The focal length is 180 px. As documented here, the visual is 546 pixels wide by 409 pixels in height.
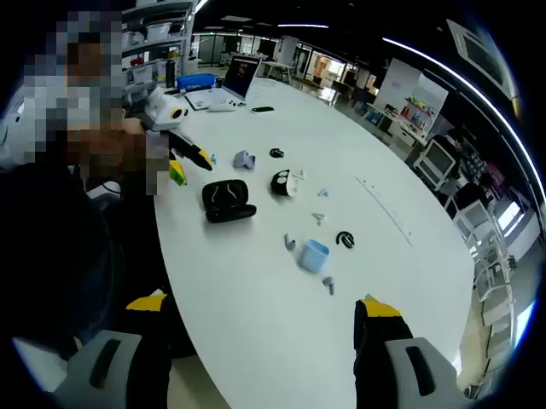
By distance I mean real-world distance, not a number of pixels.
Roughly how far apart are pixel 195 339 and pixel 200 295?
0.07 meters

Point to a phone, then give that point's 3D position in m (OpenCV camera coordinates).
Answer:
(263, 109), at (-0.014, -0.483, 0.714)

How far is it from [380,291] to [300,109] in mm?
951

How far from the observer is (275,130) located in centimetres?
61.5

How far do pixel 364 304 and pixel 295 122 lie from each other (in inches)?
30.83

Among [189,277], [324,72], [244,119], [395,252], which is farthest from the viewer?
[324,72]

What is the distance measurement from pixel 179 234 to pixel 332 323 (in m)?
0.31

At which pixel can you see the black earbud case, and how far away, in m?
(228,201), 0.346 m

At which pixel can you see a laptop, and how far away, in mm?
(237,81), 736 mm

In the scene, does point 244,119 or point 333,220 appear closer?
point 333,220

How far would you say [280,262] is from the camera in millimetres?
306

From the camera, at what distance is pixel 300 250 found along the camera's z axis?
1.074 feet

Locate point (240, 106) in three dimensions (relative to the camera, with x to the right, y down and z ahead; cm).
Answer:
(-12.4, -52.5, 73.8)

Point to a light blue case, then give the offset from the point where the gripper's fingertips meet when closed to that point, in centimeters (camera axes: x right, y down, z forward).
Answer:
[314, 254], offset (7.1, 1.0, 16.7)

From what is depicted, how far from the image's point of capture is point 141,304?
0.08 m

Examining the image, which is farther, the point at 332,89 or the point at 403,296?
the point at 332,89

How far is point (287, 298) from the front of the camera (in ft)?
0.88

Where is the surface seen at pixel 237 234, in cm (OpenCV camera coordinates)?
(-5.2, 3.4, 32.5)

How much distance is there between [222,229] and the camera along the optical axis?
32.4 centimetres

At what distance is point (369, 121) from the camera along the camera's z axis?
3.43m

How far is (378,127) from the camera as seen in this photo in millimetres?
3407
